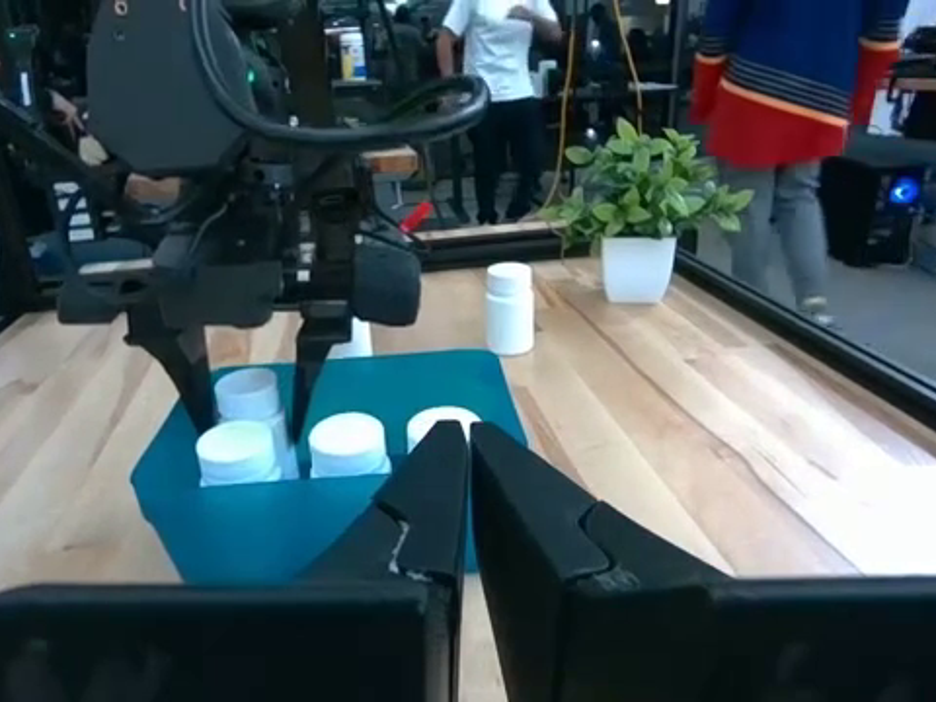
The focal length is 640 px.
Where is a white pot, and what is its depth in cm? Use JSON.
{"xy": [636, 256], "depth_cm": 59.1}
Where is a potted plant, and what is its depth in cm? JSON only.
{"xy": [648, 194], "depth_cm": 56.4}
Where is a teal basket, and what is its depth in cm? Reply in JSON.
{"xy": [246, 533], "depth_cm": 28.9}
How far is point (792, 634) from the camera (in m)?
0.04
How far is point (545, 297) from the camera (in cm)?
65.6
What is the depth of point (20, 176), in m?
0.70
